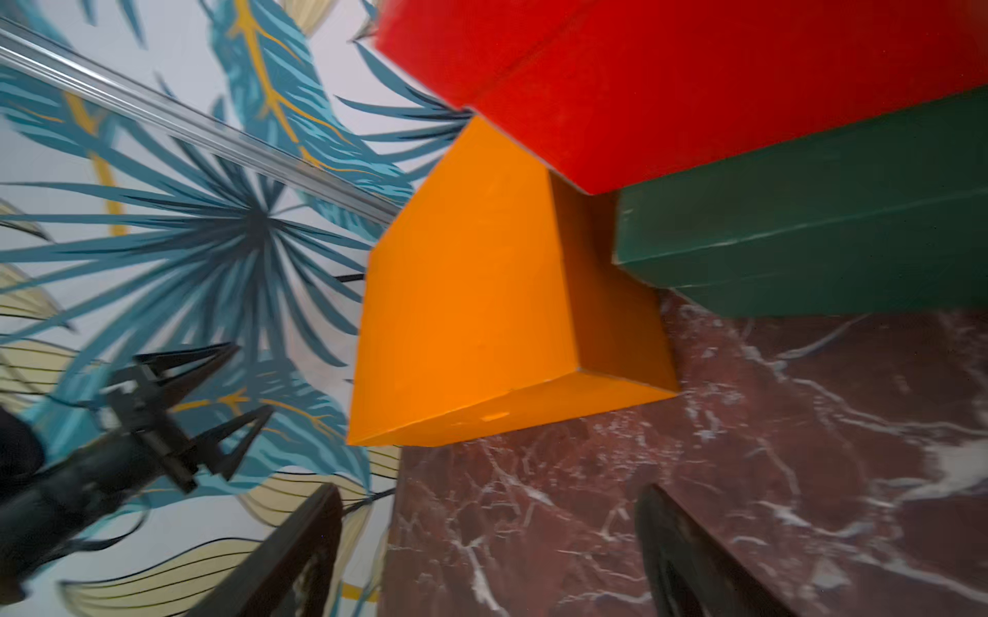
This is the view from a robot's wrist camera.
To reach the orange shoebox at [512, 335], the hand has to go right.
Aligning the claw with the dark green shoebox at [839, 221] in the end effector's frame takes 11 centimeters to the right and 6 centimeters up.
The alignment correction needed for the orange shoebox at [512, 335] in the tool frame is 2 centimeters to the right and 3 centimeters down.
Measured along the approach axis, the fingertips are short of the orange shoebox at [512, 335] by 13 centimeters.
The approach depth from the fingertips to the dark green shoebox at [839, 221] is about 5 centimeters.
